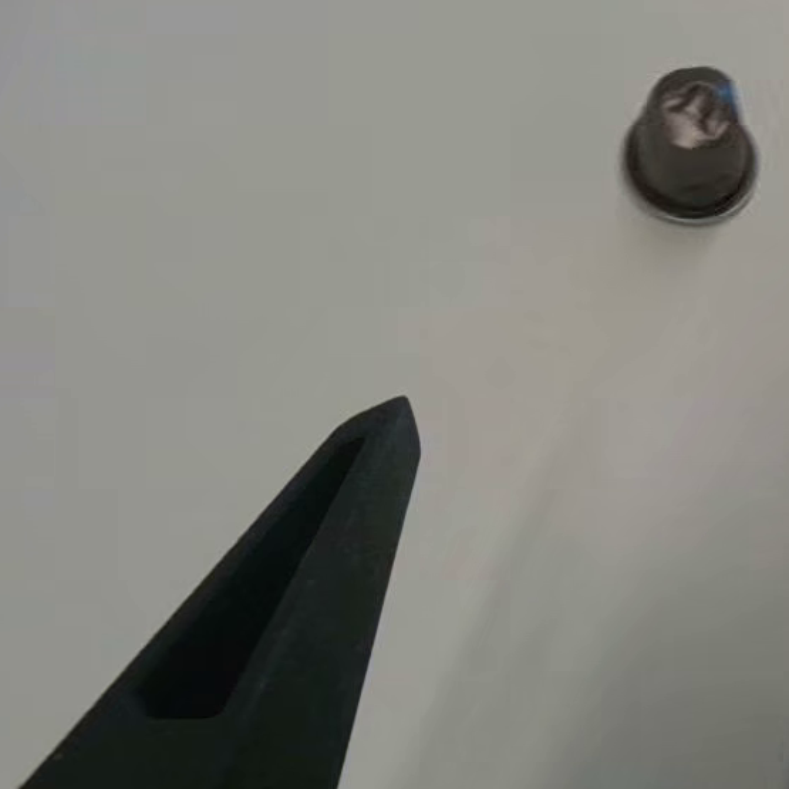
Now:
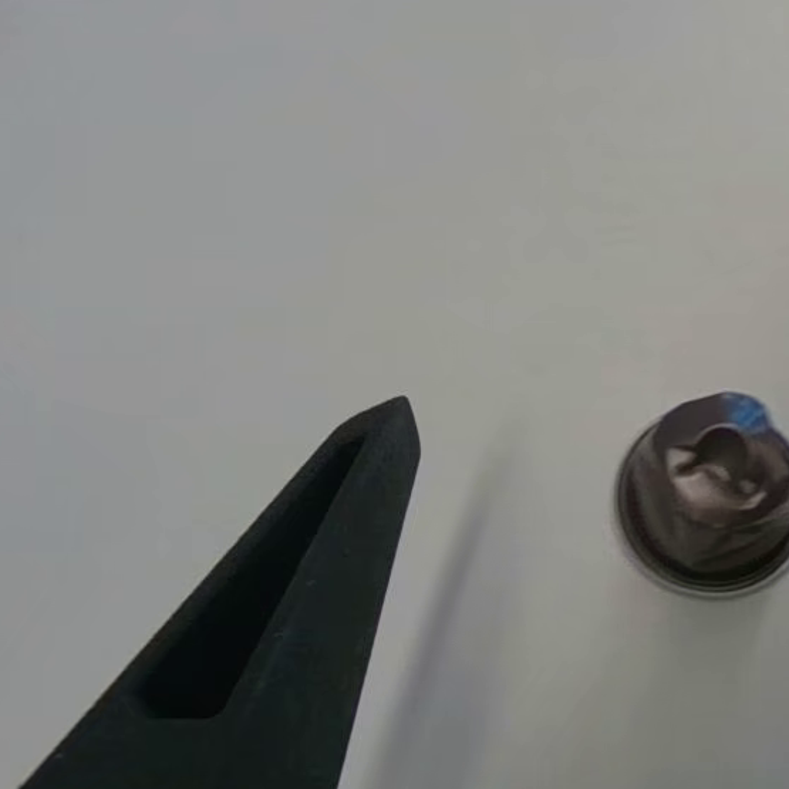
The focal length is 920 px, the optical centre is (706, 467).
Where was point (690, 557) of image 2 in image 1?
[668, 189]
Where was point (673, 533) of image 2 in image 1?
[659, 164]
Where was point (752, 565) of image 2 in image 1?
[711, 209]
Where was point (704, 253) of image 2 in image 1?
out of view
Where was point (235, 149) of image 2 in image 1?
out of view
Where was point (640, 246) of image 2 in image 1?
out of view
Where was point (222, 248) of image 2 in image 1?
out of view
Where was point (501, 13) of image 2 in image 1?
out of view
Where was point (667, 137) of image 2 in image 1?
out of view
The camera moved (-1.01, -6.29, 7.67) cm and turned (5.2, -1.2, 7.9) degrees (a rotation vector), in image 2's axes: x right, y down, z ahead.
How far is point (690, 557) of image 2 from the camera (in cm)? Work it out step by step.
Match in image 1: (668, 189)
Lens distortion: small
Without the rotation = (668, 189) rotated by (-5.2, 1.2, -7.9) degrees = (657, 284)
Disparity in y = 284 - 557 = -273 px
Pixels from centre = 284 - 467 = -183 px
Depth = (focal length × move down - pixels from centre × move ahead) / disparity = (920 × (-6.29) - (-183) × 7.67) / (-273) = (-5786.8 - (-1403.61)) / (-273) = -4383.19 / (-273) = 16.1 cm
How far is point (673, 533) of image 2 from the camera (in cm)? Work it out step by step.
Match in image 1: (659, 164)
Lens distortion: small
Without the rotation = (659, 164) rotated by (-5.2, 1.2, -7.9) degrees = (645, 262)
Disparity in y = 262 - 533 = -271 px
Pixels from centre = 262 - 467 = -205 px
Depth = (focal length × move down - pixels from centre × move ahead) / disparity = (920 × (-6.29) - (-205) × 7.67) / (-271) = (-5786.8 - (-1572.35)) / (-271) = -4214.45 / (-271) = 15.6 cm
